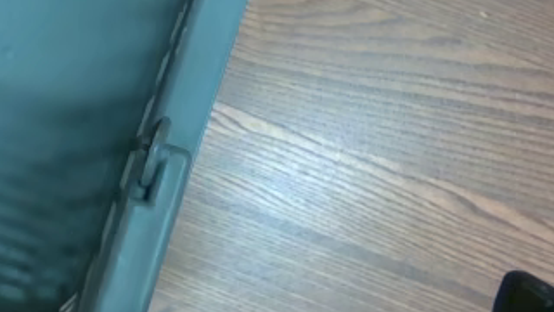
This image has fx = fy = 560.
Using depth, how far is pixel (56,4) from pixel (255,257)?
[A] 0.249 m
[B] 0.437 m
[A]

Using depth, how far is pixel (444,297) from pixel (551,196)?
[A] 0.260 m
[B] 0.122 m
[B]

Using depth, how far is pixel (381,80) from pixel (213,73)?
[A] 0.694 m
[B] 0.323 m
[B]

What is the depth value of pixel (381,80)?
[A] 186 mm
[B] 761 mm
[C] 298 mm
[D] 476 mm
[D]

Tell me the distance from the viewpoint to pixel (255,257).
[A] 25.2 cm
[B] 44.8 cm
[B]

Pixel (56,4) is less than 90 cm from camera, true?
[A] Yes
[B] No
[A]

